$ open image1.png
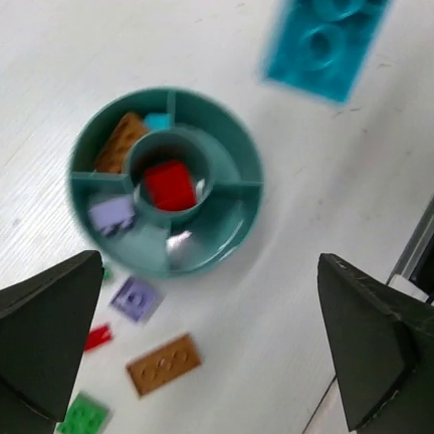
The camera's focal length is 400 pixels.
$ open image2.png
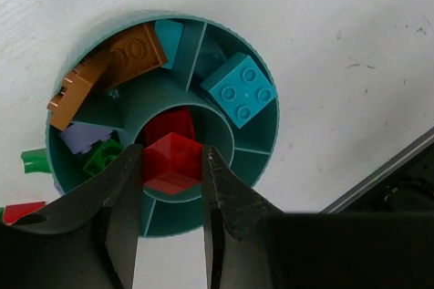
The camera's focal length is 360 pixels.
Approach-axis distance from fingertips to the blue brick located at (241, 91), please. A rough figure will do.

6 cm

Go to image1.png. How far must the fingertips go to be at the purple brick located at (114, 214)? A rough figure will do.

19 cm

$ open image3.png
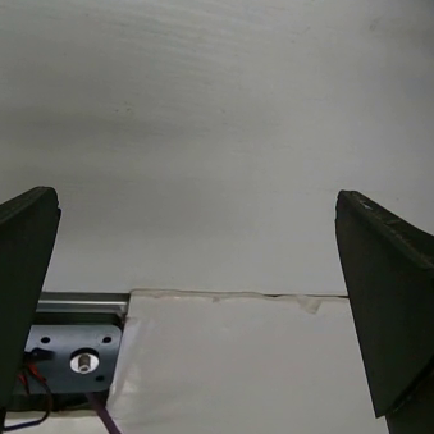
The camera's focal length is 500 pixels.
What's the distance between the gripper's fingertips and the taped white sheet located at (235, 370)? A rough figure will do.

29 cm

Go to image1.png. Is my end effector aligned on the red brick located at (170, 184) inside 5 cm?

No

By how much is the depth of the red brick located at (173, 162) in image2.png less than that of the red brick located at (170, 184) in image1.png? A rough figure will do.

17 cm

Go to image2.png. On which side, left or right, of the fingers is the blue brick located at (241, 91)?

Right

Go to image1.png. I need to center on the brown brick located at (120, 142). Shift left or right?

Left

